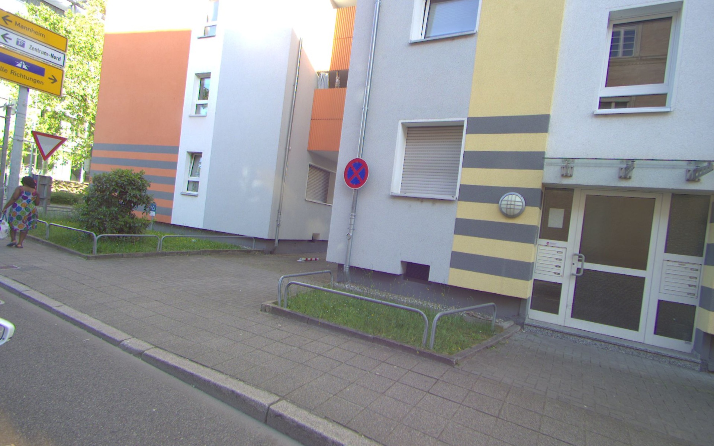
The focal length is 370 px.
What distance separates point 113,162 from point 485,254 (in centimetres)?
1582

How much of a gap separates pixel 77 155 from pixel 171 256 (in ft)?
113

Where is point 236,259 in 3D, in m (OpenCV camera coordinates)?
(-3.42, 0.71, 10.30)

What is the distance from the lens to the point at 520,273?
573cm

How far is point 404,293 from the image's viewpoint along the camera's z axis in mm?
6898

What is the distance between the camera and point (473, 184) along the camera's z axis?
618 cm

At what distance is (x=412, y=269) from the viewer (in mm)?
6991

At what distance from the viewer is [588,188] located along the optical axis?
223 inches

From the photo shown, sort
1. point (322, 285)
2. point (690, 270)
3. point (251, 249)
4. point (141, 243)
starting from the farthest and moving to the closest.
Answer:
point (251, 249), point (141, 243), point (322, 285), point (690, 270)

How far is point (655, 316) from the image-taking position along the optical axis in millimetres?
5246

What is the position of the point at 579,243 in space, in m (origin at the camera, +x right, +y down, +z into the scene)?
(3.45, 0.16, 5.74)

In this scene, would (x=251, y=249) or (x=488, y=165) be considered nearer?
(x=488, y=165)

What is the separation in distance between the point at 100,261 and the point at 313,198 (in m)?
7.88

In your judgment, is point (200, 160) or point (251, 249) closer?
point (251, 249)

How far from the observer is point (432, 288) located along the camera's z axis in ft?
21.7

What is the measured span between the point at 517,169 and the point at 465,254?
5.05ft

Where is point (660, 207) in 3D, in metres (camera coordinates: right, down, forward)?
(4.35, -0.35, 5.29)

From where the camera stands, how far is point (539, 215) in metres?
5.69

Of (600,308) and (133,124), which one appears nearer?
(600,308)

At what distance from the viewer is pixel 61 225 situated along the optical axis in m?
10.8

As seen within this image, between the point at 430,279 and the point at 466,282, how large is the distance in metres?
0.61

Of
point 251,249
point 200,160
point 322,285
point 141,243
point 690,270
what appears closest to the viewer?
point 690,270

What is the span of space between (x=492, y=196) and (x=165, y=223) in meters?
12.4
